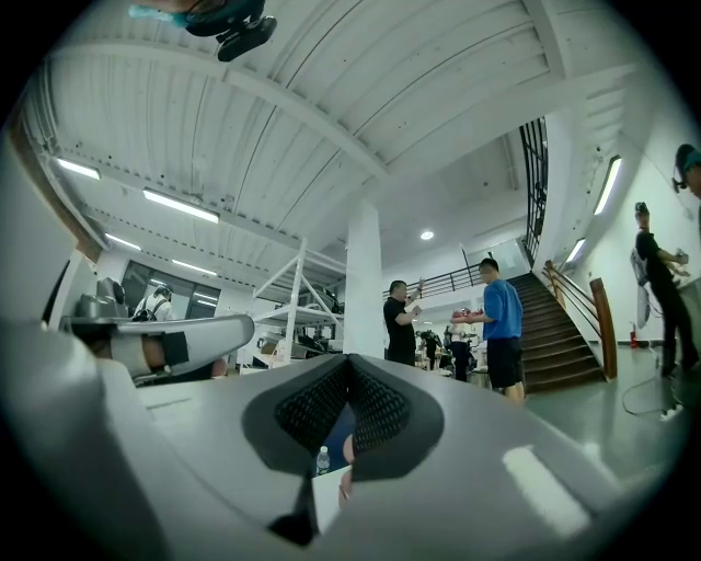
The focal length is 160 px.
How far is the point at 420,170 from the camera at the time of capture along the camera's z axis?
1.366 metres

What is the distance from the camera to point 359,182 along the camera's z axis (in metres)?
1.840

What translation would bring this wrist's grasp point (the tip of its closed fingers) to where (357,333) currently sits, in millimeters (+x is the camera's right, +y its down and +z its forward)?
(50, 409, 1105)

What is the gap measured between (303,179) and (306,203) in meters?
0.397

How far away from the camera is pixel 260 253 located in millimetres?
3415

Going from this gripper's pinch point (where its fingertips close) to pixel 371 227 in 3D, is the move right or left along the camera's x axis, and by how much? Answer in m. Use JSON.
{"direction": "right", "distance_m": 0.216}

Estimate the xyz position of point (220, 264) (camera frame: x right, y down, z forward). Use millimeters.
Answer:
(-3603, -225, 3850)

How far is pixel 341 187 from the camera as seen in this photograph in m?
1.926

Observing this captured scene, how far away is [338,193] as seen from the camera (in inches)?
78.88

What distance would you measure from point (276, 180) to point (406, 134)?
1550 millimetres

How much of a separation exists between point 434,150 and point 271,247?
3.153 meters

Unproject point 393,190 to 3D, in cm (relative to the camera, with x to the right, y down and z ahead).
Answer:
(44.1, -87.4, 161.6)

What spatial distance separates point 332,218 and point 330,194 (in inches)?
14.30

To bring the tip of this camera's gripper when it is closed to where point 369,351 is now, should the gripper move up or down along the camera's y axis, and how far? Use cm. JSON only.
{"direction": "down", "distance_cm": 54.1}

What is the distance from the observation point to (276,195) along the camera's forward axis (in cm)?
200.1

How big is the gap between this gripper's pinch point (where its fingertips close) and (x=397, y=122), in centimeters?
181.8

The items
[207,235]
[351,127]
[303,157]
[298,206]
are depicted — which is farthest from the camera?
[207,235]

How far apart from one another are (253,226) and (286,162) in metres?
1.321

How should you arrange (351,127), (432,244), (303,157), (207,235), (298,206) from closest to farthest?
(351,127), (303,157), (298,206), (207,235), (432,244)

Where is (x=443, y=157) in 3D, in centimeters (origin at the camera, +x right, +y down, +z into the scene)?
(81.9, -104.1, 120.1)

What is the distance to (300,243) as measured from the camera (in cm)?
293.9

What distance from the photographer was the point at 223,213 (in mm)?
2139

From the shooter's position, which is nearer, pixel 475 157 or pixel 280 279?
pixel 280 279

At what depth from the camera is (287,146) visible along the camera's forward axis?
139.7cm

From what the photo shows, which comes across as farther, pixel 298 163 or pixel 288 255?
pixel 288 255

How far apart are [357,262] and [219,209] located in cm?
238.2
